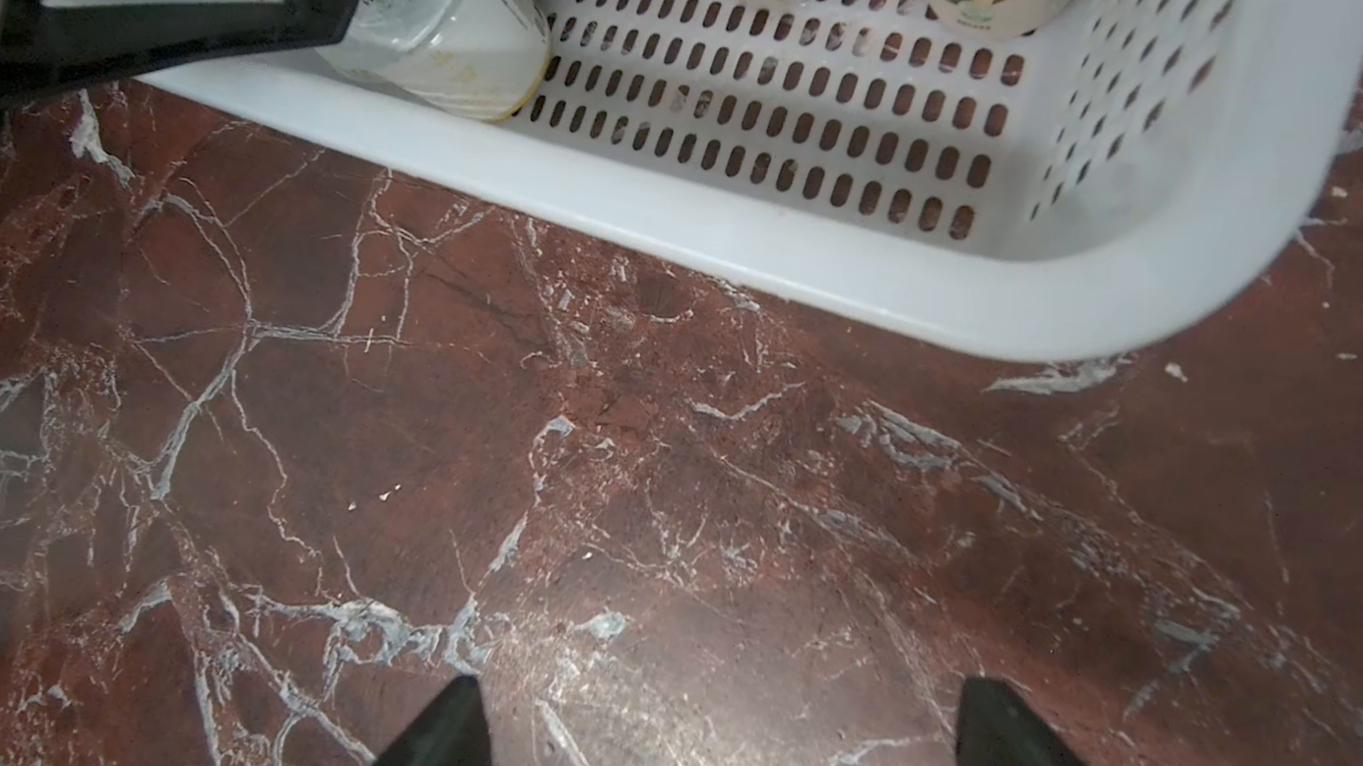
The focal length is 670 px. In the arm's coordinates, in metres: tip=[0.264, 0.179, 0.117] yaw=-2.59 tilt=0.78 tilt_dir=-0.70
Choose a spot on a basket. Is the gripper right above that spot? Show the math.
Basket: pixel (665, 142)
Where the gripper would land: (828, 622)
Gap right in the picture ≈ -0.054 m
Gap up in the picture ≈ 0.151 m
Picture right, in the arm's axes = (cos(yaw), sin(yaw)) = (cos(-2.59), sin(-2.59)) = (-0.852, -0.524)
Picture up, in the arm's axes = (-sin(yaw), cos(yaw)) = (0.524, -0.852)
Move = gap right * picture right + gap up * picture up = -0.054 * (-0.852, -0.524) + 0.151 * (0.524, -0.852) = (0.125, -0.100) m
New position = tip + move = (0.264, 0.179) + (0.125, -0.100) = (0.389, 0.079) m
Length of the move = sqrt(0.125^2 + (-0.100)^2) = 0.160 m
Lined up (within 0.02 m)? 0.160 >= 0.02, so no
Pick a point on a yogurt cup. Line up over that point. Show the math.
Yogurt cup: pixel (448, 31)
Where the gripper would land: (828, 622)
Gap right in the picture ≈ -0.105 m
Gap up in the picture ≈ 0.163 m
Picture right, in the arm's axes = (cos(yaw), sin(yaw)) = (cos(-2.59), sin(-2.59)) = (-0.852, -0.524)
Picture up, in the arm's axes = (-sin(yaw), cos(yaw)) = (0.524, -0.852)
Move = gap right * picture right + gap up * picture up = -0.105 * (-0.852, -0.524) + 0.163 * (0.524, -0.852) = (0.175, -0.084) m
New position = tip + move = (0.264, 0.179) + (0.175, -0.084) = (0.439, 0.095) m
Length of the move = sqrt(0.175^2 + (-0.084)^2) = 0.194 m
Already lined up (within 0.02 m)? 0.194 >= 0.02, so no
